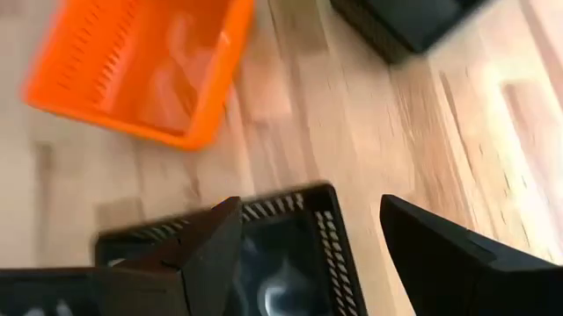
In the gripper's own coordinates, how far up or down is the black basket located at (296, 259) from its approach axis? 9.6 cm down
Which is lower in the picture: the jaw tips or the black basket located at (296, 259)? The black basket located at (296, 259)
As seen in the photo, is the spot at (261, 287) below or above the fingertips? Below
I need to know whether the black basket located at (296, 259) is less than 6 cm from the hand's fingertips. No
